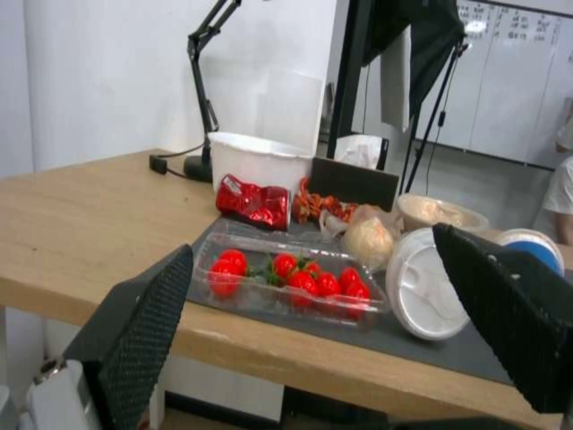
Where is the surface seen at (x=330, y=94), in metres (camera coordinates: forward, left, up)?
(2.409, -0.358, 0.793)

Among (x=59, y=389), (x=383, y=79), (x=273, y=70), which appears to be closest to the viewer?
(x=59, y=389)

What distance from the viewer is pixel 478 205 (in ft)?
9.262

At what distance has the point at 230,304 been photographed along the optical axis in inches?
10.62

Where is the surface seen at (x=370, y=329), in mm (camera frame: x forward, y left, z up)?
(285, -81, -80)

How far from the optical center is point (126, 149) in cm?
88.9

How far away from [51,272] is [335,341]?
0.886ft

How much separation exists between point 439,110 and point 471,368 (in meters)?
2.513

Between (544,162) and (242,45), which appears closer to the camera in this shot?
(242,45)

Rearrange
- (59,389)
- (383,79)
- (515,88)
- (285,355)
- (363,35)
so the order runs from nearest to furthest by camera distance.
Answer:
(59,389), (285,355), (363,35), (383,79), (515,88)

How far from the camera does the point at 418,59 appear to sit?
1.222 m

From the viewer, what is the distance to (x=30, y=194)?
0.413 m

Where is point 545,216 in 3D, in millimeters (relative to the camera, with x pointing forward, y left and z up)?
(1768, -1577, 27)

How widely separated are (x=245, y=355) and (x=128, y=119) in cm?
83.4

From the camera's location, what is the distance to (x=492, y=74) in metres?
2.299

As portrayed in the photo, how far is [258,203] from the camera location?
0.477 meters

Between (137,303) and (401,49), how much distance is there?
4.388 ft

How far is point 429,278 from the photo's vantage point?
0.276m

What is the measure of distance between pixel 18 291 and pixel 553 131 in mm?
3233

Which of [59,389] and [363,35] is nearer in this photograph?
[59,389]

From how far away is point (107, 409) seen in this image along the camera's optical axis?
2.60 inches

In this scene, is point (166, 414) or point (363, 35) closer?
point (363, 35)

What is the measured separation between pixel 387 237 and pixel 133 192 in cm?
42.9
